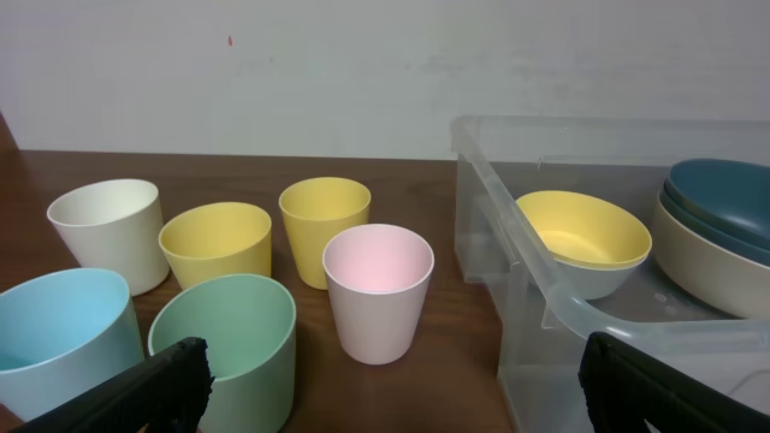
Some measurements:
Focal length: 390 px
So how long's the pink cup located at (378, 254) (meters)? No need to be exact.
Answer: Best guess, 0.10 meters.
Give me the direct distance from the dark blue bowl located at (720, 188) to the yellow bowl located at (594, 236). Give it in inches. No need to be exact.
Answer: Straight line: 4 inches.
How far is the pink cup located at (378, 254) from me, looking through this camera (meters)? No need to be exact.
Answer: Its depth is about 0.30 meters.
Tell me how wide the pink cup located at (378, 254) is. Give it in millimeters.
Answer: Around 64 millimeters across.
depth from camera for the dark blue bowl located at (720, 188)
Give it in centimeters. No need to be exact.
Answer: Around 33 centimeters.
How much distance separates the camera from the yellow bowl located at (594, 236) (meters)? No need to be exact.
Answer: Estimated at 0.38 meters.
